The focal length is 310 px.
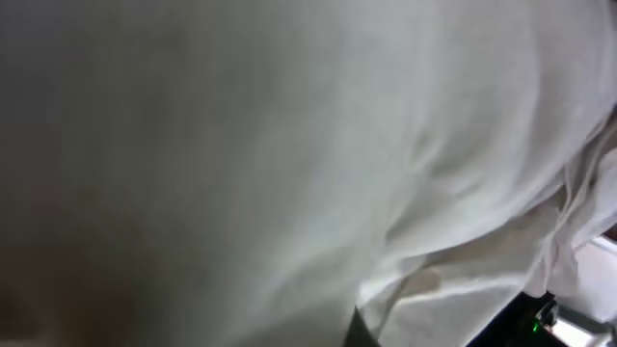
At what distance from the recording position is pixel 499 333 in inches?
15.79
